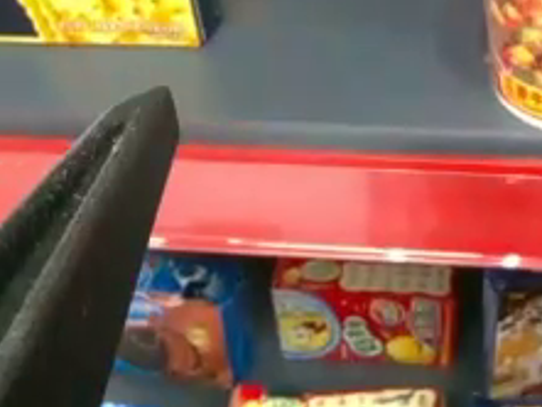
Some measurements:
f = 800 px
1. Between the surface at (462, 305) and the surface at (344, 199), which is at greater depth? Tell me briefly.
Looks like the surface at (462, 305).
2. Between the surface at (170, 329) and the surface at (521, 248), which is at greater depth? Tell me briefly.
Looks like the surface at (170, 329).
3. Tell me how far it is between the surface at (307, 118) and the surface at (462, 305). Roughly is fine. Tell me briefly.
Close to 429 mm.
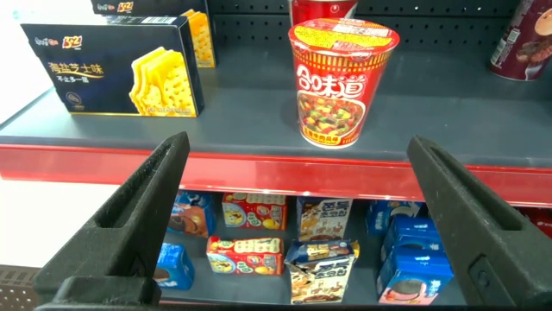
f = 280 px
4. Between the surface at (220, 33) and the surface at (63, 97), which is at greater depth? Tell me briefly.
Looks like the surface at (220, 33).
5. Between the surface at (187, 296) and the surface at (179, 84), which is at greater depth? Tell me briefly.
Looks like the surface at (187, 296).
6. Tell me how far it is between the surface at (220, 33) and the surface at (64, 47). Roughly is fine. Tell me briefly.
Close to 262 mm.
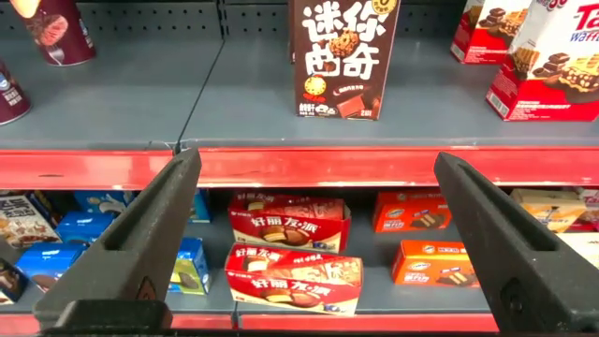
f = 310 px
7. Between the surface at (86, 147) and the surface at (134, 56), which is at greater depth? Tell me briefly.
Looks like the surface at (134, 56).
8. Between the surface at (351, 68) and the surface at (470, 227), which is at greater depth? Tell me briefly.
Looks like the surface at (351, 68).
9. Tell me how far it is between the surface at (134, 56) and the surface at (370, 130). Roughly is fine. Tell me briefly.
Close to 385 mm.
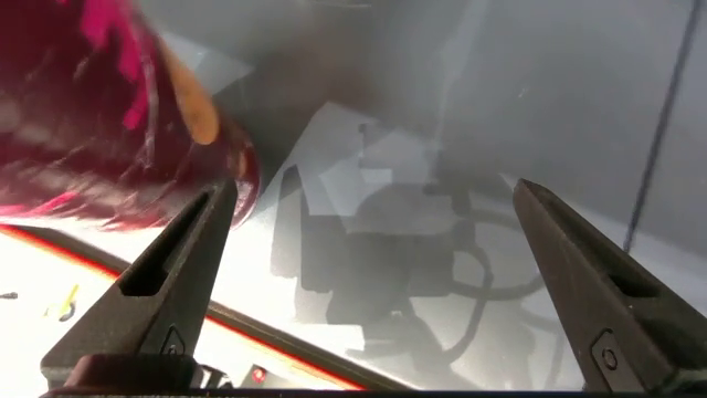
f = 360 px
10. Between the surface at (527, 314) and the surface at (210, 125), which is at greater depth? Tell me briefly.
Looks like the surface at (527, 314).
11. Between the surface at (689, 166) and the surface at (32, 139), which is at greater depth? Tell me briefly.
Looks like the surface at (689, 166).
12. Tell me how far it is between the surface at (527, 314) and the surface at (343, 306). Roughly is fine. Tell me briefly.
Close to 96 mm.
